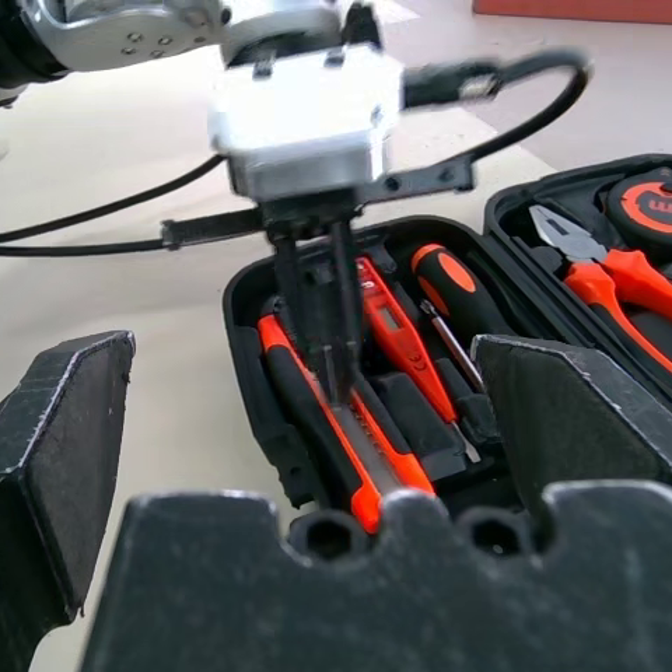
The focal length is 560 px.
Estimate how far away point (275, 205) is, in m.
0.17
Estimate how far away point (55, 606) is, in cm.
6.8
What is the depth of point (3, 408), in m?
0.07
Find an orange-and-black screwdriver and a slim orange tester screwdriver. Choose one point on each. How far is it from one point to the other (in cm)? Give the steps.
Orange-and-black screwdriver: at (444, 272), depth ≈ 27.7 cm
Slim orange tester screwdriver: at (392, 352), depth ≈ 25.3 cm
Gap in the image plane ≈ 5.0 cm
Depth gap = 27.7 − 25.3 = 2.4 cm
Total distance = √(gap in the image plane² + depth gap²) = √(5.0² + 2.4²) = 5.5 cm
